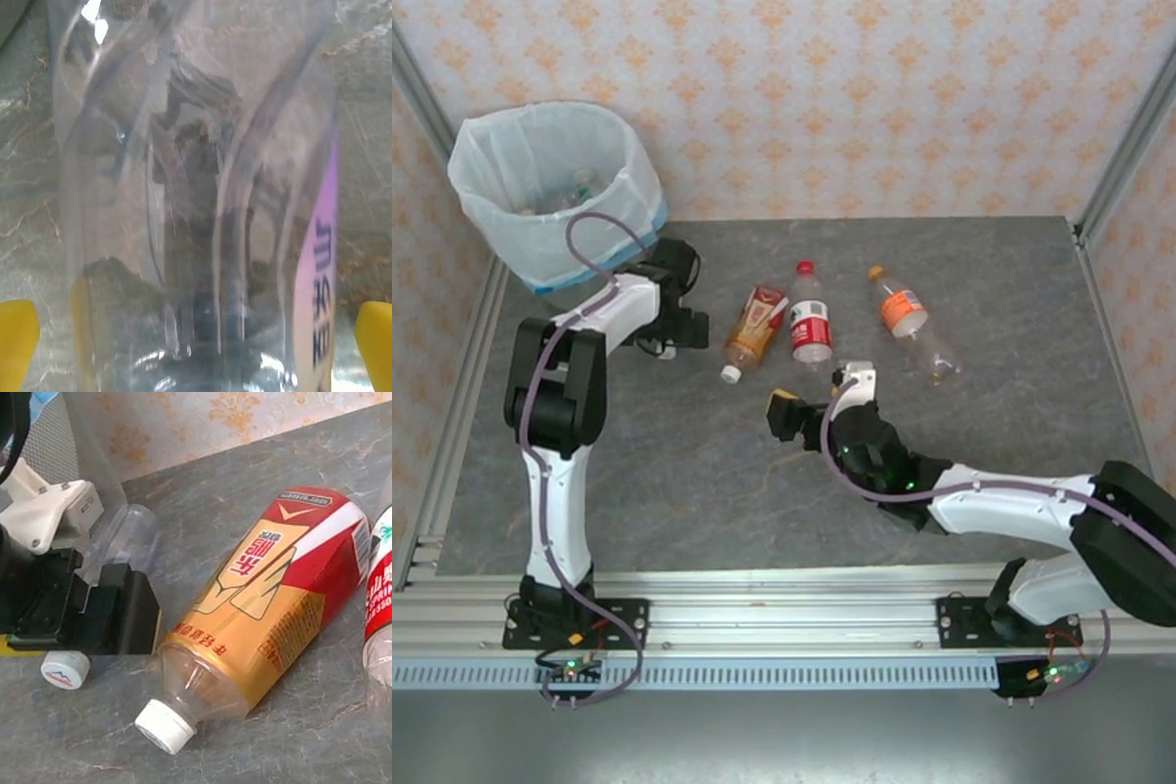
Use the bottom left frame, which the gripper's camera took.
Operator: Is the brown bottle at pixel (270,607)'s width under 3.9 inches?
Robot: Yes.
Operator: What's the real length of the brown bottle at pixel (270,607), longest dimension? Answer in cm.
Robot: 18.2 centimetres.
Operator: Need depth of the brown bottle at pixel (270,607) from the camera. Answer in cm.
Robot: 28.1 centimetres.
